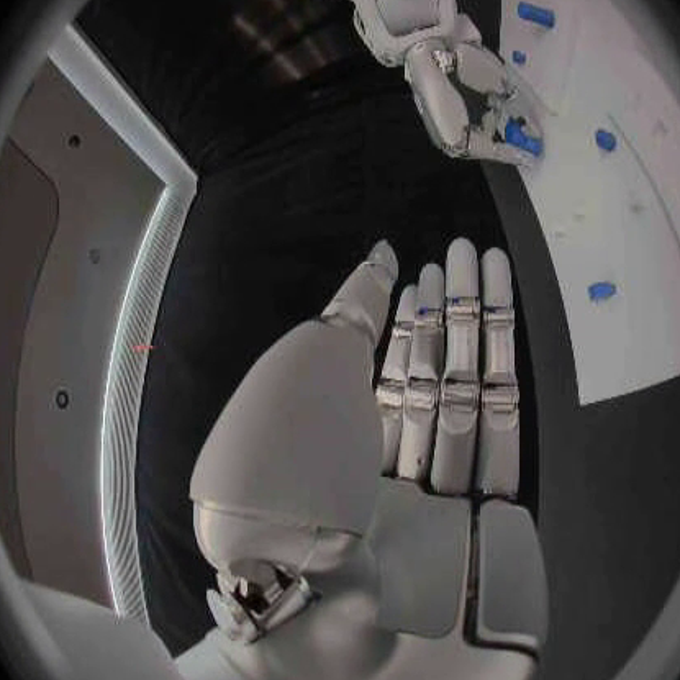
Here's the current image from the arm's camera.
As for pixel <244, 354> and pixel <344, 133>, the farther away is pixel <344, 133>.
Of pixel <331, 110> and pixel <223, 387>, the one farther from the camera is pixel <331, 110>.
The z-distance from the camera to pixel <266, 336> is 77.1 centimeters.
